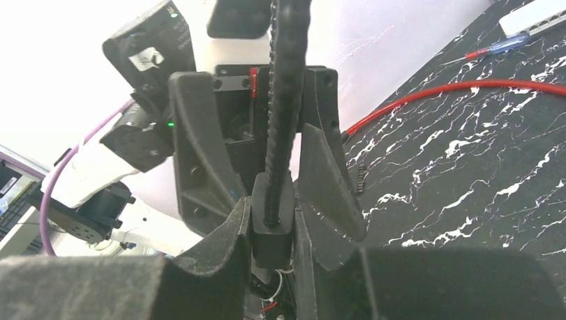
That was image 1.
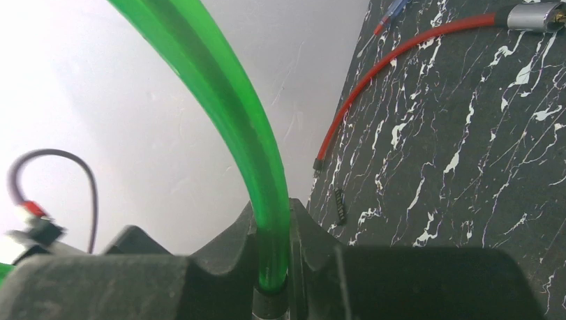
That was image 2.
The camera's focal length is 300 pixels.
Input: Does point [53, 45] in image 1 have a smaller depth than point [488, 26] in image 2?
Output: no
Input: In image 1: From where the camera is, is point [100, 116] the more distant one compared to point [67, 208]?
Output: yes
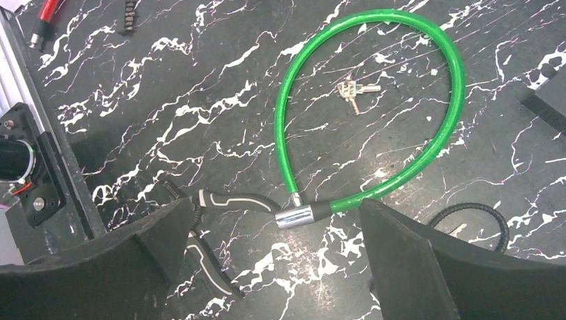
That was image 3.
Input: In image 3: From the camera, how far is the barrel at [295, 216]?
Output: 0.312 m
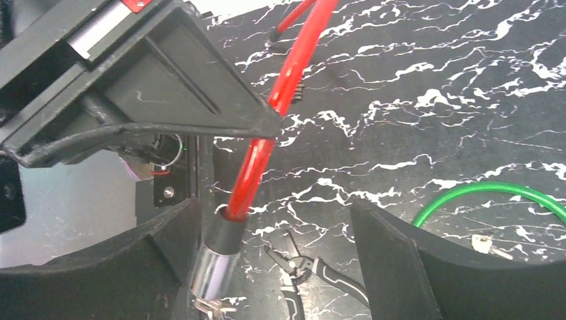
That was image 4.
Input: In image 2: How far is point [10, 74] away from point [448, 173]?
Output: 0.819 m
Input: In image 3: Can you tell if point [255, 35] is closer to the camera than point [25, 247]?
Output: yes
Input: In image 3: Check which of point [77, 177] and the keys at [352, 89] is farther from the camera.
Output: point [77, 177]
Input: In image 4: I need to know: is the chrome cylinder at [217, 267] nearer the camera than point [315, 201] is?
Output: yes
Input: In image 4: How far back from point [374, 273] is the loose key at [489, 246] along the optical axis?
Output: 0.252 m
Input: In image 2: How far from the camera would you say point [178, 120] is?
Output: 0.704 m
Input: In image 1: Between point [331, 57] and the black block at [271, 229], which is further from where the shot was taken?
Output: point [331, 57]
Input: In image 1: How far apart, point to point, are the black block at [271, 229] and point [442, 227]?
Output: 0.429 m
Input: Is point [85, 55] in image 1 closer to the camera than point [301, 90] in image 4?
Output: no
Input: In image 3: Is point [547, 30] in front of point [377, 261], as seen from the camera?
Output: no
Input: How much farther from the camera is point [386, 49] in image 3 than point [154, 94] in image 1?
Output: 0.066 m
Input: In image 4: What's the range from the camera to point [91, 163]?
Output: 0.604 m
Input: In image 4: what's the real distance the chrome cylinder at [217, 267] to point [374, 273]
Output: 0.102 m
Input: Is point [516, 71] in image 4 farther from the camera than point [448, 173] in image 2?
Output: yes
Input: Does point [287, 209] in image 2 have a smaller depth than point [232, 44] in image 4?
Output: yes
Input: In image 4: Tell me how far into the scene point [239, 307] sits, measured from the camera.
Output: 0.442 m
